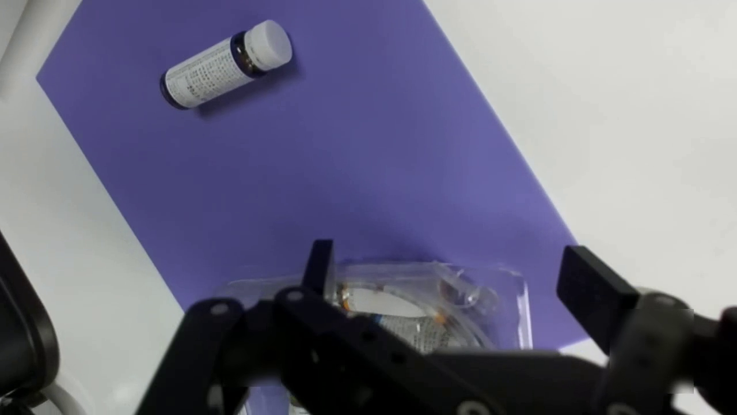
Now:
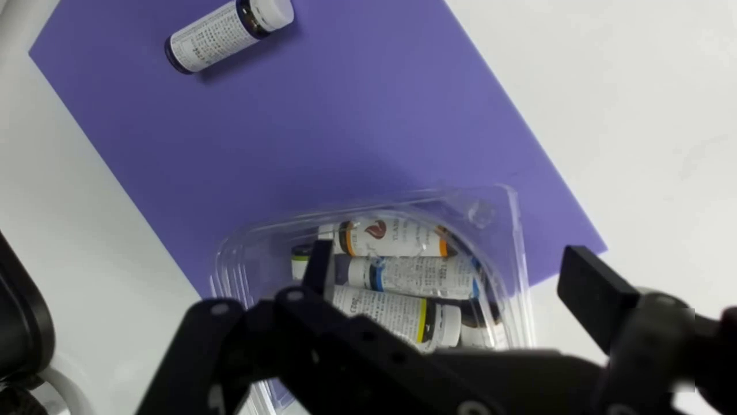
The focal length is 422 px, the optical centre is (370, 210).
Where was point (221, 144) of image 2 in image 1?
[218, 180]
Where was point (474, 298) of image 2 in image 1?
hidden
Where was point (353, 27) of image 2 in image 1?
[354, 69]
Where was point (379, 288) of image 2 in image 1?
hidden
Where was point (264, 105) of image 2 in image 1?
[261, 144]
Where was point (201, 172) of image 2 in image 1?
[198, 206]
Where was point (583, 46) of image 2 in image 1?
[607, 103]
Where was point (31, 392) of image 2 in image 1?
[32, 409]
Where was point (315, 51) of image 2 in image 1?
[314, 92]
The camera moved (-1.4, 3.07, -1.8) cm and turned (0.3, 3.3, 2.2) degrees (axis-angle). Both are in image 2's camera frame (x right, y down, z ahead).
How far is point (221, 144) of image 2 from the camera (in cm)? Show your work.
Match in image 1: (218, 180)
Lens distortion: small
Corrected for the turn = (218, 180) rotated by (-0.3, -3.3, -2.2) degrees = (189, 188)
Shift in y = 188 - 144 = 44 px
Pixels from centre = 188 - 210 = -22 px
Depth = (focal length × move down - pixels from centre × move ahead) / shift = (422 × 3.07 - (-22) × (-1.8)) / 44 = (1295.54 - 39.6) / 44 = 1255.94 / 44 = 28.5 cm
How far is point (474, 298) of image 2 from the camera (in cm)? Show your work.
Match in image 1: hidden, so can't triangulate
Depth ≈ 22.9 cm
